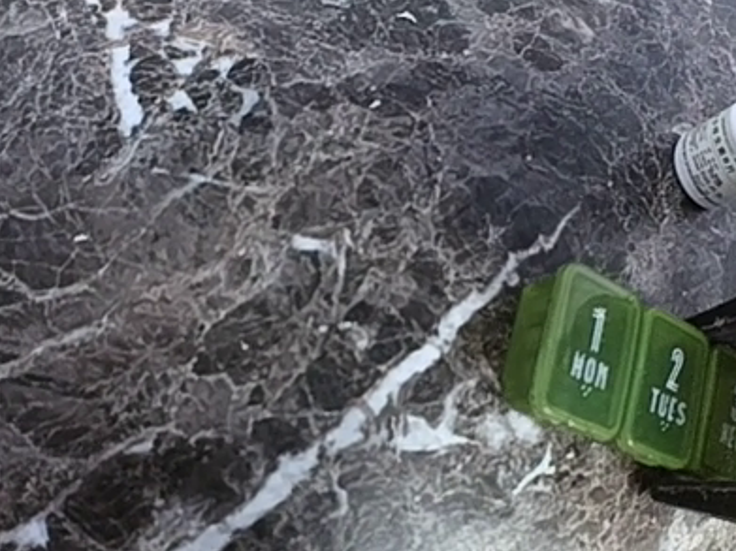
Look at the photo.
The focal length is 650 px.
nearer the camera? the point at x=595, y=68 or the point at x=336, y=471 Answer: point at x=336, y=471
the camera and the point at x=247, y=72 less than 10cm apart? (yes/no) Answer: No.
Please verify whether the lens is less than 7cm from the point at x=162, y=232. (yes/no) Answer: No.
What's the camera depth reading for the point at x=558, y=252 (centimeters)? No need to be exact. Number only. Answer: 19
What distance separates the point at x=460, y=452 from the camera (centimeters)? No need to be exact. Number only. Answer: 16
How far would I have to move to get from the point at x=247, y=72 to the point at x=200, y=378 in a straight line (centimeters)? No need to be exact. Number only. Answer: 8
Using depth, how far is the point at x=460, y=452 from the point at x=162, y=232 (centimeters)? No need to be exact. Number only. Answer: 9
Distance of the point at x=558, y=252 relative to the point at x=595, y=68 (centimeters)? No need to be exact. Number only. Answer: 8
